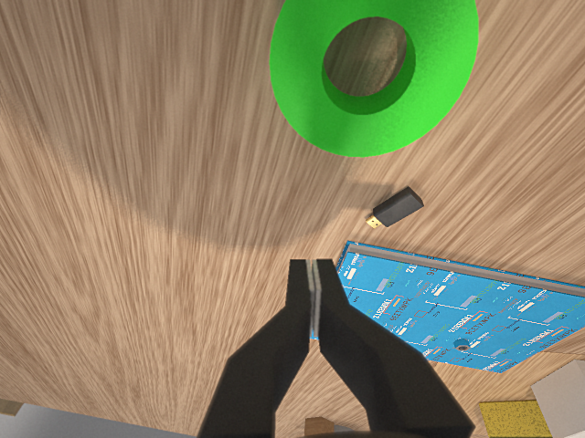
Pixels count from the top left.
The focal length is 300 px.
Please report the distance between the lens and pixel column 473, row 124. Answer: approx. 13.2 cm
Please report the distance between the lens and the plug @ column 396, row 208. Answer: approx. 16.0 cm
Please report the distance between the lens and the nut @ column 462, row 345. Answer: approx. 23.4 cm
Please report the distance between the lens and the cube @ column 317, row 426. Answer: approx. 45.7 cm
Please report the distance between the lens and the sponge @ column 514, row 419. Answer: approx. 32.4 cm
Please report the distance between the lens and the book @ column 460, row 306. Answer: approx. 20.8 cm
